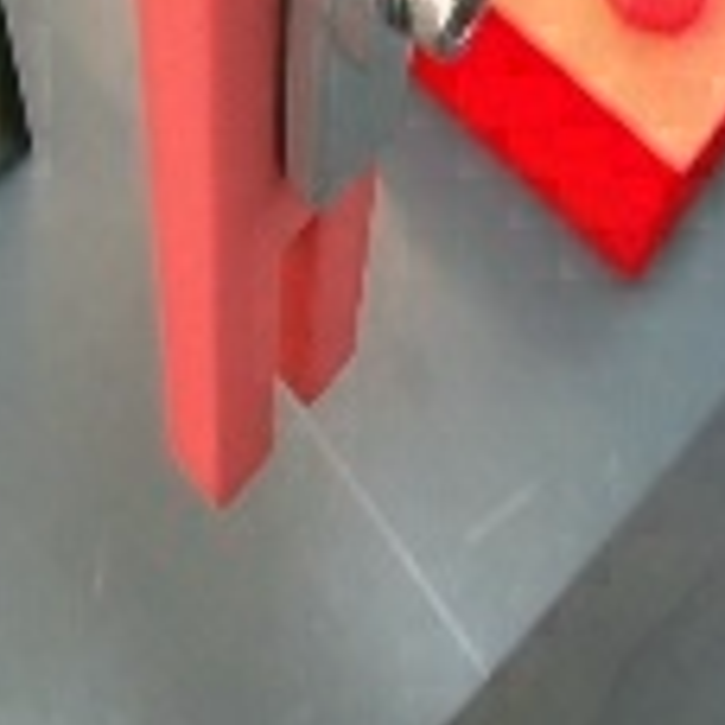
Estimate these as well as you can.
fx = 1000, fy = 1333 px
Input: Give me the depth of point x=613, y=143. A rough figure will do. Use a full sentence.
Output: In this image, the depth of point x=613, y=143 is roughly 33 centimeters.
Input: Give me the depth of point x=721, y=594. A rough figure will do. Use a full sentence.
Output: In this image, the depth of point x=721, y=594 is roughly 27 centimeters.
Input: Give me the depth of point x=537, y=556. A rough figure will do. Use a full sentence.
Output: In this image, the depth of point x=537, y=556 is roughly 32 centimeters.
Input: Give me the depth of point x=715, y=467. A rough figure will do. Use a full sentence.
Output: In this image, the depth of point x=715, y=467 is roughly 31 centimeters.
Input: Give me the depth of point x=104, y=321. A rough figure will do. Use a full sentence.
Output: In this image, the depth of point x=104, y=321 is roughly 33 centimeters.
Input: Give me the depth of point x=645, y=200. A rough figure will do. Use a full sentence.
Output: In this image, the depth of point x=645, y=200 is roughly 33 centimeters.
